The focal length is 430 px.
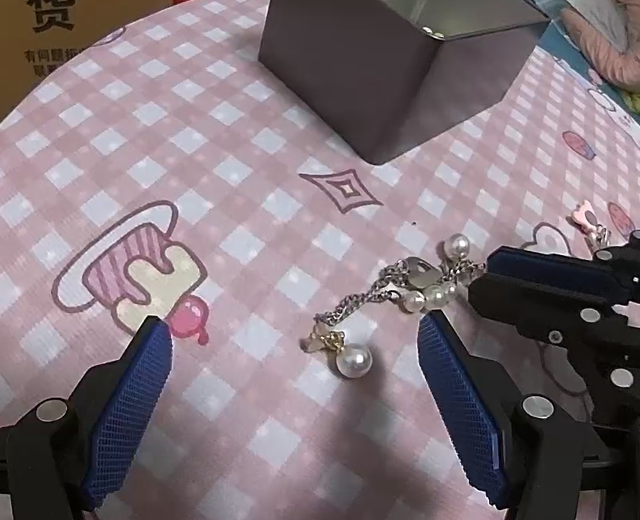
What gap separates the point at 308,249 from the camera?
0.158 metres

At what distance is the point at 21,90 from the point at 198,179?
0.895 m

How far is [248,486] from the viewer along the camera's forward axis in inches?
4.39

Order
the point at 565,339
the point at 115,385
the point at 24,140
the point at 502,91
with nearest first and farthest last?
the point at 115,385 < the point at 565,339 < the point at 24,140 < the point at 502,91

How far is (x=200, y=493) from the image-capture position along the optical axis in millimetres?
107

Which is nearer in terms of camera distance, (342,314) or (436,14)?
(342,314)

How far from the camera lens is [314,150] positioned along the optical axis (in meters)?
0.185

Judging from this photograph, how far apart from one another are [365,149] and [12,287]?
5.99 inches

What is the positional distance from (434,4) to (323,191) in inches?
7.51

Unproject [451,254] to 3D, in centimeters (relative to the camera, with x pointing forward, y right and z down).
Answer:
(17.5, 5.5, -0.2)

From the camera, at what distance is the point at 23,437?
0.061 meters

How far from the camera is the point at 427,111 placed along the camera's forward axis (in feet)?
0.588

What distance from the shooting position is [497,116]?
0.801 feet

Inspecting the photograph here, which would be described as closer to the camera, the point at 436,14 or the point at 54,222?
the point at 54,222

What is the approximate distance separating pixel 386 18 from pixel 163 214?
11.1cm

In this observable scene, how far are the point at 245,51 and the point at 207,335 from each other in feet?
0.518

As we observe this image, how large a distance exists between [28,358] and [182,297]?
2.16 inches

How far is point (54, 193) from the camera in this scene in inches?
5.47

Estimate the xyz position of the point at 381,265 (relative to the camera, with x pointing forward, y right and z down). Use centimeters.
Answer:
(16.3, 2.3, 0.2)

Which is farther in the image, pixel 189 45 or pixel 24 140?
pixel 189 45

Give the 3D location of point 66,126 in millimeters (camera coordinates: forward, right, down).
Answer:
(155, -108, -55)

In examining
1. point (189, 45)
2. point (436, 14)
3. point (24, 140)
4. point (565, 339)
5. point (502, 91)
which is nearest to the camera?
point (565, 339)

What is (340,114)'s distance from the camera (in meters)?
0.187
